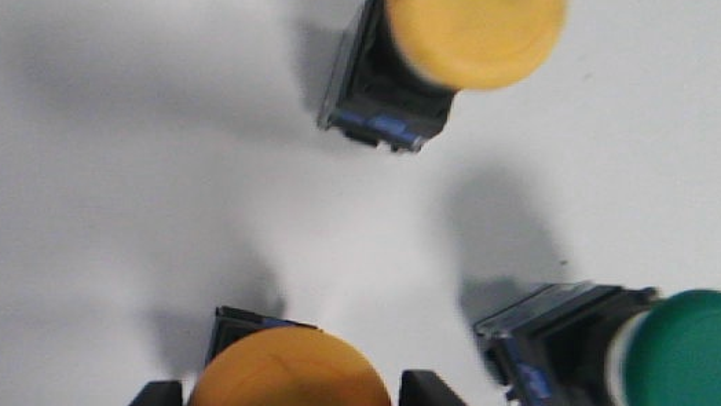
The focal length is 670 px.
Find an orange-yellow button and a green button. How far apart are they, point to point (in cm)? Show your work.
Orange-yellow button: pixel (476, 11), depth: about 14.5 cm
Green button: pixel (687, 364), depth: about 15.0 cm
Gap in the image plane: about 9.0 cm
Depth gap = 15.0 - 14.5 = 0.5 cm
Total distance = sqrt(gap in the image plane^2 + depth gap^2) = sqrt(9.0^2 + 0.5^2) = 9.0 cm
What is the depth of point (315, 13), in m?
0.215
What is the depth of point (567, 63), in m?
0.229
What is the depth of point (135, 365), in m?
0.208
